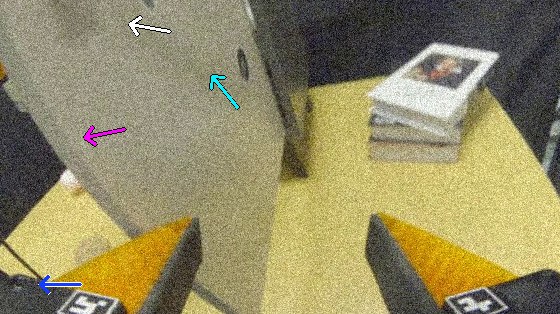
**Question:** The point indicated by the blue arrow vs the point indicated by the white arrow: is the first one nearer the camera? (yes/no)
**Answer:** Yes

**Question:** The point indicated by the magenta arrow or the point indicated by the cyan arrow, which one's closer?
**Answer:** The point indicated by the magenta arrow

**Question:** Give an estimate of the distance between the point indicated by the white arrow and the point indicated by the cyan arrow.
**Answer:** 4.3 inches

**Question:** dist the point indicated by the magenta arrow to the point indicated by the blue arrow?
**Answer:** 2.7 inches

